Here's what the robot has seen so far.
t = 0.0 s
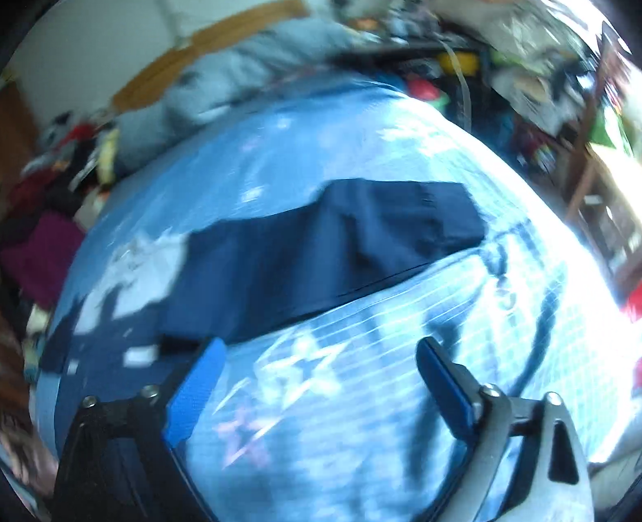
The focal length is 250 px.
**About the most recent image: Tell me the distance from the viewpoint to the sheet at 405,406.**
Maybe 16.2 cm.

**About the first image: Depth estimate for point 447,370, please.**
Roughly 8.0 cm from the viewpoint.

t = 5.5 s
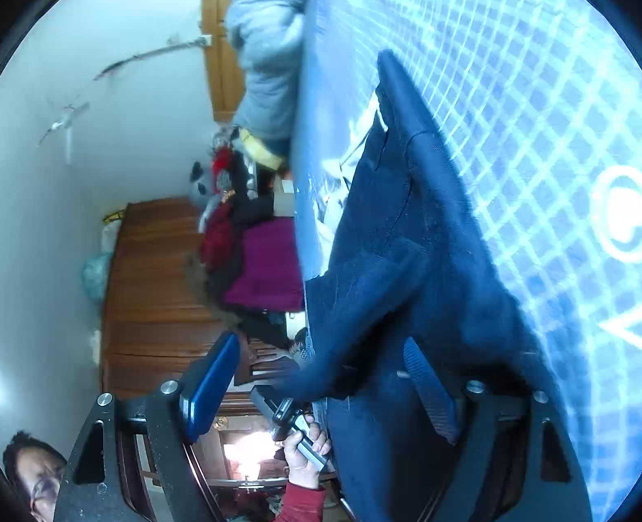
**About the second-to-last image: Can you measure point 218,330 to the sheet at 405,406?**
It's about 20.1 cm.

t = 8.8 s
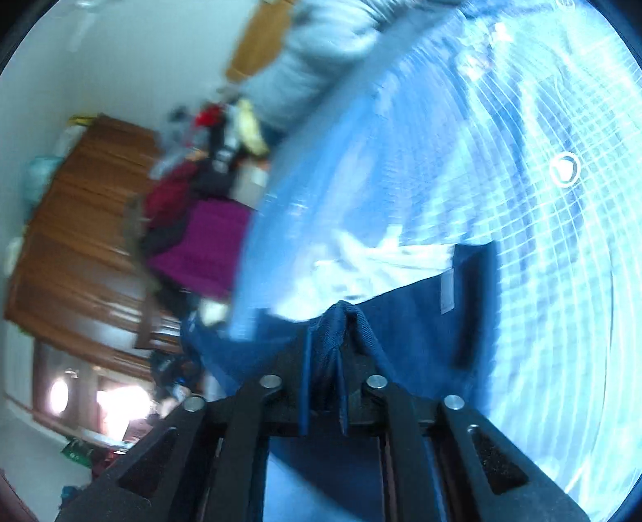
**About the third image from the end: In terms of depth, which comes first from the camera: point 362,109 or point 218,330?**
Point 218,330, it seems.

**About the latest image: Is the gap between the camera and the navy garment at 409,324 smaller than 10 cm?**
no

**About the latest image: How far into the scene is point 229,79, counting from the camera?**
Close to 120.3 cm.

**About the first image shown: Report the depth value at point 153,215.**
54.1 cm or so.

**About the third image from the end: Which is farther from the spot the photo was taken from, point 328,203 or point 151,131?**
Point 151,131, I'd say.

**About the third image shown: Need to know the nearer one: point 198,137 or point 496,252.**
Point 496,252 is closer to the camera.

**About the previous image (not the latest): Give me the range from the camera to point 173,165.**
It's about 170.5 cm away.

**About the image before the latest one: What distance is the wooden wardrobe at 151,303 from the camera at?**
I'd say 158.2 cm.

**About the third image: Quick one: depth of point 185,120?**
Close to 141.7 cm.

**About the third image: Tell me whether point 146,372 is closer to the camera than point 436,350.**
no

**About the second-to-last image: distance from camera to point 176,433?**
About 4.9 cm.

